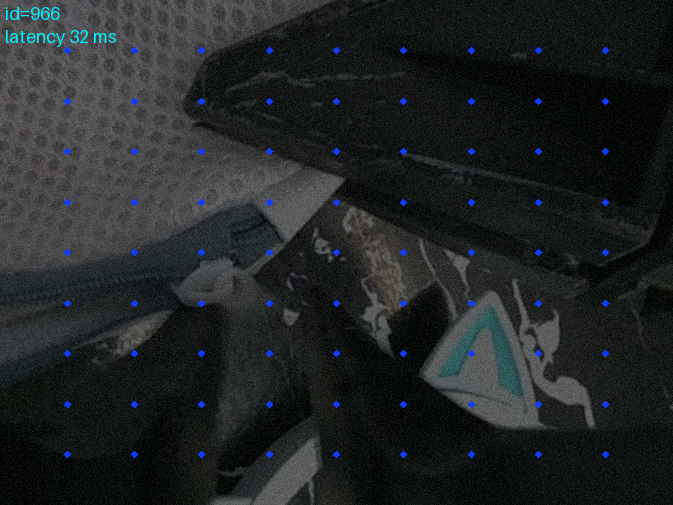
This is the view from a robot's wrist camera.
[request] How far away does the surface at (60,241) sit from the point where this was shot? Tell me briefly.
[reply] The depth is 4.9 inches.
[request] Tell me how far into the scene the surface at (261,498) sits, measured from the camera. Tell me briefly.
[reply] Somewhere near 9.5 inches.
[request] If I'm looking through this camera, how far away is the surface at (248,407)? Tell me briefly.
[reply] About 10.5 inches.
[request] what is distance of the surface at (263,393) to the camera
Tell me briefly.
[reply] The depth is 10.6 inches.
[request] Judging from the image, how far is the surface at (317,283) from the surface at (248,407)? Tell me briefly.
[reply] Around 2.1 inches.
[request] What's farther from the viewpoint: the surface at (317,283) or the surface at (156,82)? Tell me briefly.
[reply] The farther one is the surface at (317,283).
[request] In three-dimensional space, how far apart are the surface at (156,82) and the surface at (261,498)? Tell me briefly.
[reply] Just about 6.2 inches.
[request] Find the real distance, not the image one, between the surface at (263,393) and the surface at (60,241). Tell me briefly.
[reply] roughly 6.2 inches
